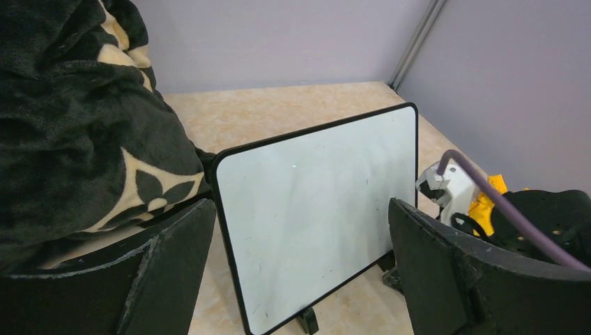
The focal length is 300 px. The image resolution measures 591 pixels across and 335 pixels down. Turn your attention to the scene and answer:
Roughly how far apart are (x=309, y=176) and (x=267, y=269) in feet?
0.34

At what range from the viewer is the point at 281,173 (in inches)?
11.74

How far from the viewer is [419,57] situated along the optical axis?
0.88 metres

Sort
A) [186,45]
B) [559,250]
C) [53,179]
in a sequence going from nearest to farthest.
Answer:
[559,250] → [53,179] → [186,45]

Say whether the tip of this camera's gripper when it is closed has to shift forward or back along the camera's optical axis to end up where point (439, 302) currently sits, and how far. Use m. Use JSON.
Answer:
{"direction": "back", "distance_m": 0.056}

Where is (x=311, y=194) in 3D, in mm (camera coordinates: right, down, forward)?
(12, 29, 326)

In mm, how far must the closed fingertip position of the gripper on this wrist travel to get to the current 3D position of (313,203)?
183

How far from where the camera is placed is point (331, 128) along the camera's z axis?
0.33 metres

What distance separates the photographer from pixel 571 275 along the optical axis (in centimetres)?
5.4

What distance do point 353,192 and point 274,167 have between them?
12.2 cm

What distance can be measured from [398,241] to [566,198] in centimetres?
18.7

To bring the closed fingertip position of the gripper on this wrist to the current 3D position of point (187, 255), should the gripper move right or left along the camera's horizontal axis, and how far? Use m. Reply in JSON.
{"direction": "left", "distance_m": 0.043}

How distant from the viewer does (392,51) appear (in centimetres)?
86.2

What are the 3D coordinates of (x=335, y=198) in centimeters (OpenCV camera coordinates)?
(4.1, 3.6, 35.0)

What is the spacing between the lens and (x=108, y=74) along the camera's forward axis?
29.2cm

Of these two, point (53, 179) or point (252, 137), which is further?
point (252, 137)

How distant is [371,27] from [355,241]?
0.60m

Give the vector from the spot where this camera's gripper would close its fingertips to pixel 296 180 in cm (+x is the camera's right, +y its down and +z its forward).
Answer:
(-0.4, -0.6, 16.2)

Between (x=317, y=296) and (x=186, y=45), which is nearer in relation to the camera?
(x=317, y=296)

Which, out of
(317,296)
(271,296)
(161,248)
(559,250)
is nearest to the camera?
(161,248)

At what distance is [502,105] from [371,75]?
34.9cm

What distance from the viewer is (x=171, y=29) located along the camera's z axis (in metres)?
0.54

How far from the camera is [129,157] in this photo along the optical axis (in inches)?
12.57

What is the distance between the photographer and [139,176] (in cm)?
33.1

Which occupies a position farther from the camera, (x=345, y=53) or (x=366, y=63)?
(x=366, y=63)

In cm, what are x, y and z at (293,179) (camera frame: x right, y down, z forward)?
(-0.7, 1.2, 30.9)

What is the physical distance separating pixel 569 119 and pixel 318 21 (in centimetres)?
57.2
